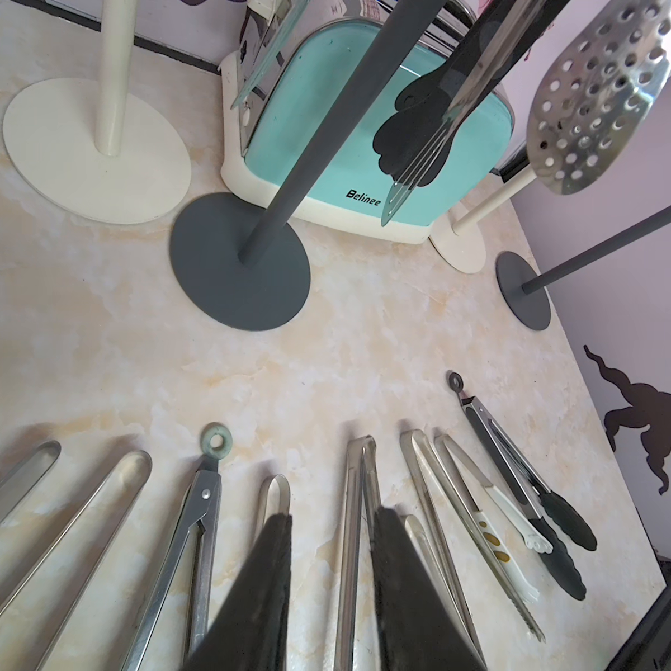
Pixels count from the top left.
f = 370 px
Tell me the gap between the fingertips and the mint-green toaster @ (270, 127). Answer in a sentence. The separation between the fingertips and the mint-green toaster @ (270, 127) measures 30.8 centimetres.
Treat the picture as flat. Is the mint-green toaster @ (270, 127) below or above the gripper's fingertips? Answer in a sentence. The mint-green toaster @ (270, 127) appears above the gripper's fingertips in the picture.
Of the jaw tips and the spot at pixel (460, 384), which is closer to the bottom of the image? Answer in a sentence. The jaw tips are closer to the bottom edge than the spot at pixel (460, 384).
